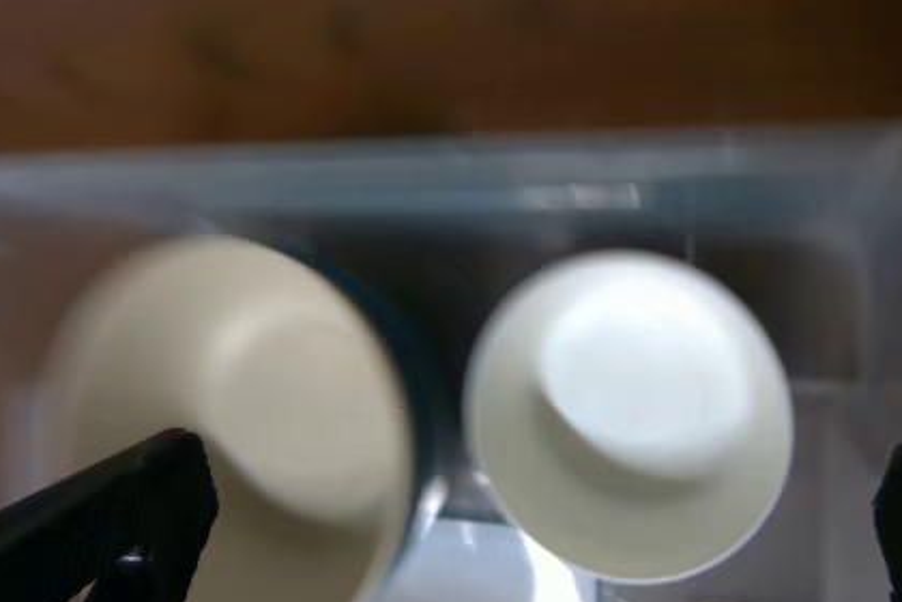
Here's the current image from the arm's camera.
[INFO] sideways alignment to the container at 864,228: Right by 14.0 cm.
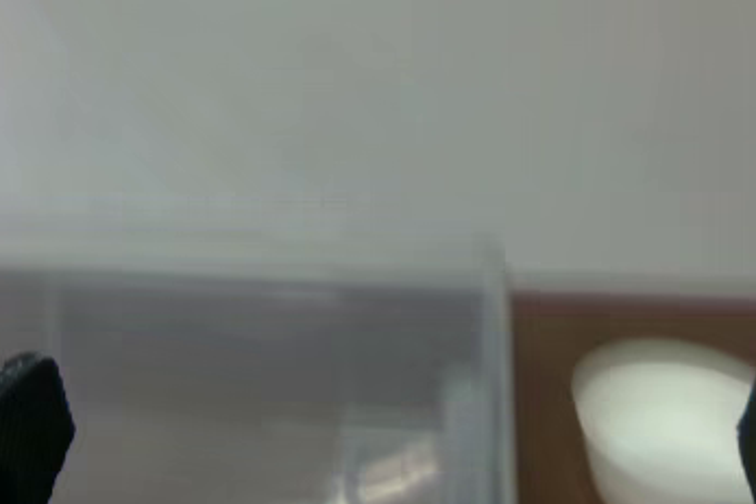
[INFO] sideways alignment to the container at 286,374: Left by 6.7 cm.
